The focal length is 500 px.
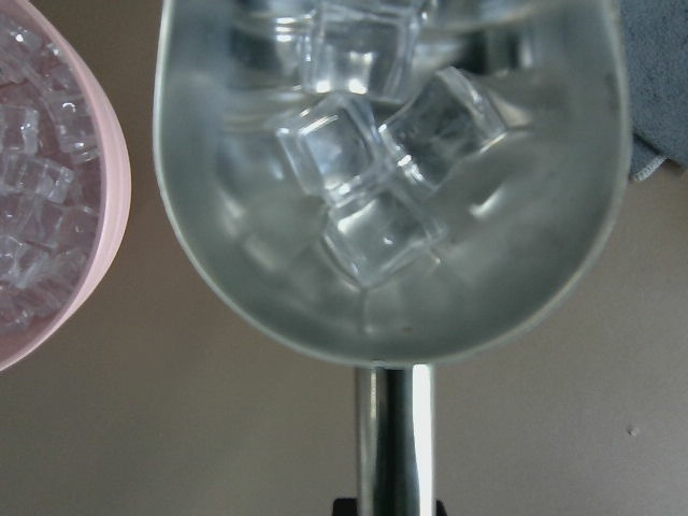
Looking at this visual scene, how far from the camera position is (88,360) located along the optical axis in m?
0.33

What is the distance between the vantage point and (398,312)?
0.15 m

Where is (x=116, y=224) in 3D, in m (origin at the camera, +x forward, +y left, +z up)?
(0.246, 0.113, 0.016)

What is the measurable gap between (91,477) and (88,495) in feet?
0.04

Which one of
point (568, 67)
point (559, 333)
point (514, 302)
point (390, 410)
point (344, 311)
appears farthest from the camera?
point (559, 333)

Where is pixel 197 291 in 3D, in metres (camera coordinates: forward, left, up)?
(0.319, 0.095, -0.023)

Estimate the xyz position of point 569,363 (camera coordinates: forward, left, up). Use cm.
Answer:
(32.3, -14.5, -7.0)

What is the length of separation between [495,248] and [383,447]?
94 millimetres

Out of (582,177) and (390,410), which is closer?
(390,410)

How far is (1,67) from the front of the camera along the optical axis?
25.7 cm

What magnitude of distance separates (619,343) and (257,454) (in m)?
0.25

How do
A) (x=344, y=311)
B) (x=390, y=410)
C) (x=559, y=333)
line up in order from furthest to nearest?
(x=559, y=333), (x=344, y=311), (x=390, y=410)

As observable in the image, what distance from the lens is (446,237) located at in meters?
0.17

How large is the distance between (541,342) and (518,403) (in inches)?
1.71

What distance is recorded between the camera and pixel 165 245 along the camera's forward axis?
316mm

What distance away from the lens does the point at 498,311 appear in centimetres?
16.8

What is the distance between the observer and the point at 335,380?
1.066ft

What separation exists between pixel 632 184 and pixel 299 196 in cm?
24.2

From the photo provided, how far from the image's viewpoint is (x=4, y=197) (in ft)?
0.87

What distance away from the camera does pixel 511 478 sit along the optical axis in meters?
0.33

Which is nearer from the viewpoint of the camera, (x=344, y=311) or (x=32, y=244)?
(x=344, y=311)

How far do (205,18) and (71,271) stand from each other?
17.7cm

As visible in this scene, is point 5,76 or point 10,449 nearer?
point 5,76
